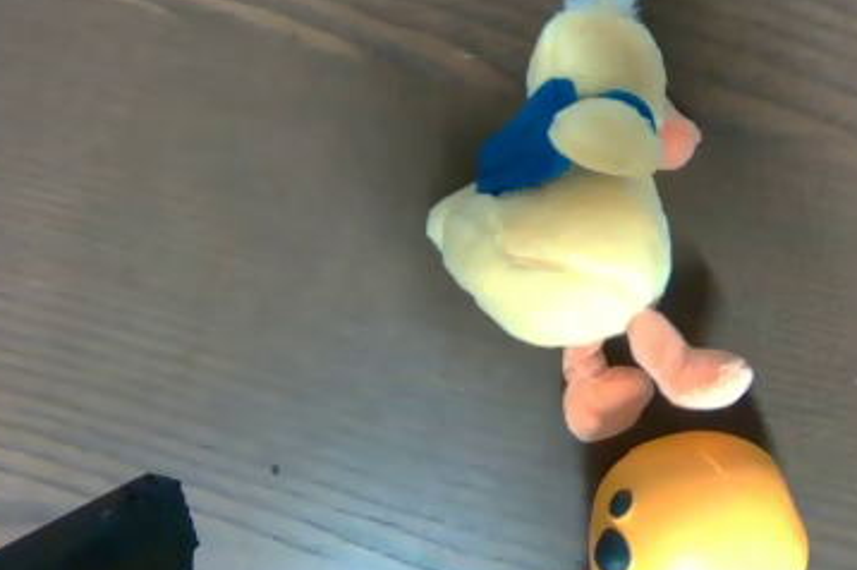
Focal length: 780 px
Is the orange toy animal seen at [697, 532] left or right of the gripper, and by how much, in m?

0.043 right

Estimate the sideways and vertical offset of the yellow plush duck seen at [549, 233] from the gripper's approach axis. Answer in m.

0.001 right, 0.025 down

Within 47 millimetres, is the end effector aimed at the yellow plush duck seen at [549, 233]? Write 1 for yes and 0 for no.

1

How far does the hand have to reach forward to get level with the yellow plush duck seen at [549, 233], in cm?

13.5

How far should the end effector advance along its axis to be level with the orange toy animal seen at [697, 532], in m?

0.091

